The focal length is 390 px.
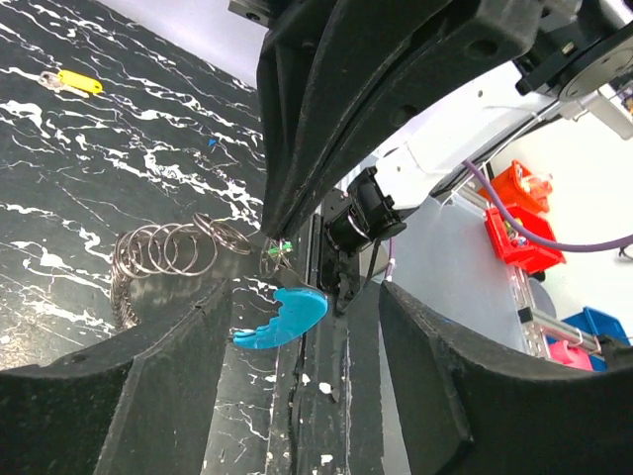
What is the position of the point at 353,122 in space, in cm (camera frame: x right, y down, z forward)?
(1.5, -4.0, 13.2)

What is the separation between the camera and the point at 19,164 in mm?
398

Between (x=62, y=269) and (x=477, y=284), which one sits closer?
(x=62, y=269)

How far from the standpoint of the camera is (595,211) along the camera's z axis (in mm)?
2252

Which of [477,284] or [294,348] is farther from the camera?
[477,284]

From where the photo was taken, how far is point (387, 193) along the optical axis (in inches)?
18.98

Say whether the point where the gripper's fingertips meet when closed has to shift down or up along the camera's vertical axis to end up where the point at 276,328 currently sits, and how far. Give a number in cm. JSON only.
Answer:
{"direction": "down", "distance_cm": 4.1}

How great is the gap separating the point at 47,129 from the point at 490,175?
313.4cm

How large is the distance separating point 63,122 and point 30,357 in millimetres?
273

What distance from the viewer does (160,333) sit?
0.089 meters

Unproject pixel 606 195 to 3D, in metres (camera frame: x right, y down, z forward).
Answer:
(1.744, -0.265, 2.243)

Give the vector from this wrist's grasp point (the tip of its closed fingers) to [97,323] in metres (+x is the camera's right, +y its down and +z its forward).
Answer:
(-0.200, 0.060, 0.217)

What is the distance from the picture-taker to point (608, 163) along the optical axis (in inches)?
90.79

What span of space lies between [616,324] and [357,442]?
1845 millimetres

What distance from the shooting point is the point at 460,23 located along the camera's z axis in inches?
3.78

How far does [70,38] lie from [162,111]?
0.149 m

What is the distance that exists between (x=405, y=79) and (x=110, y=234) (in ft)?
1.270

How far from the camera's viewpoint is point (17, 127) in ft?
1.365

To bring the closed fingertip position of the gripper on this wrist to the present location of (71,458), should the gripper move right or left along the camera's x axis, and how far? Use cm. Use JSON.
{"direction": "left", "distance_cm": 3.1}

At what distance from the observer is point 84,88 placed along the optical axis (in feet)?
1.589

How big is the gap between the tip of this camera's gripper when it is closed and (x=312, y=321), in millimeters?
92

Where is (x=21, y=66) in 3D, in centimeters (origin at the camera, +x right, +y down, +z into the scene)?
(-34.1, -20.6, 45.3)

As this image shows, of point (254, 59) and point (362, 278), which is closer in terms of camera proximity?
point (362, 278)

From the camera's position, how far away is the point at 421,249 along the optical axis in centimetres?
72.3

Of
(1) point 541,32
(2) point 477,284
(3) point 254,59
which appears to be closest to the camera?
(1) point 541,32

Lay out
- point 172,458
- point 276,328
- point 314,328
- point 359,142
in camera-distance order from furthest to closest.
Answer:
point 314,328, point 276,328, point 359,142, point 172,458

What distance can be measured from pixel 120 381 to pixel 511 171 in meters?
2.821
